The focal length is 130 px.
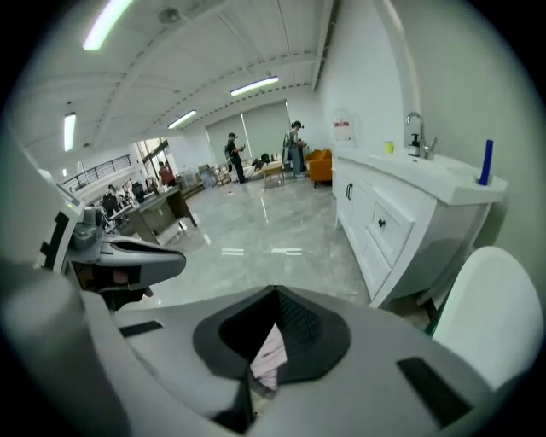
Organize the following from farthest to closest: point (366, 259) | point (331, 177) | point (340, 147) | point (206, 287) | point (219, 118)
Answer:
point (219, 118)
point (331, 177)
point (340, 147)
point (206, 287)
point (366, 259)

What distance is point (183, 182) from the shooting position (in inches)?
196.29

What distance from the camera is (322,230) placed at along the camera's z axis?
1357 mm

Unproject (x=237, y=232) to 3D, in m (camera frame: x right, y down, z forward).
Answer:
(-0.501, 0.125, 1.662)

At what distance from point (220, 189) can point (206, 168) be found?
1524mm

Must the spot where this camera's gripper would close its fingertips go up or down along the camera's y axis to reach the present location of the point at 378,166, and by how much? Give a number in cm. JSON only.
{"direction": "up", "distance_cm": 28.1}

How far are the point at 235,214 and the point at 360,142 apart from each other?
2175 millimetres

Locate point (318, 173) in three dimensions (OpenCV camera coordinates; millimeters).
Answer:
(846, -973, 2373)

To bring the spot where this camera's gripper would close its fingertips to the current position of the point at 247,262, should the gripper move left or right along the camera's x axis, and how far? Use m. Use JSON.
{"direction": "left", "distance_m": 0.255}

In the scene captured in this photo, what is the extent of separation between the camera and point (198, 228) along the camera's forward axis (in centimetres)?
201.1

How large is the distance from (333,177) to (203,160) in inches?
209.13

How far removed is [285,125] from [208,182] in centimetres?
380.1

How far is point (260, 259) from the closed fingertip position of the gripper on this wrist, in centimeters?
112.8

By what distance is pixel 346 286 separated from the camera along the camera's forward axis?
783 mm

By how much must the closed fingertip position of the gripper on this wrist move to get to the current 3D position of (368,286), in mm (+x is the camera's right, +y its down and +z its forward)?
(523, 299, 480)

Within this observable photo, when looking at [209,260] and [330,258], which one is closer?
[330,258]

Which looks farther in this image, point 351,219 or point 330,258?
point 330,258

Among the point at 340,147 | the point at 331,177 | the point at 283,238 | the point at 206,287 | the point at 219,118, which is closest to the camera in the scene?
the point at 206,287

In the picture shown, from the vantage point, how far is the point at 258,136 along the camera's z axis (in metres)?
4.14

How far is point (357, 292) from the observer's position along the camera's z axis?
722 mm

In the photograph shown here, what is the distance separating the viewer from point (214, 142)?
4.38 m

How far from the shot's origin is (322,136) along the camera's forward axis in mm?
3547

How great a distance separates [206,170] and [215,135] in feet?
4.82

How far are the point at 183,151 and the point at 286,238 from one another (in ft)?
20.48

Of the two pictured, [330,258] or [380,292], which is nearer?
[380,292]

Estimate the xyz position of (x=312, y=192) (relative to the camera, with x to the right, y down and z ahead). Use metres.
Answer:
(0.707, -0.586, 2.371)

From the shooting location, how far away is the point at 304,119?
339.0 cm
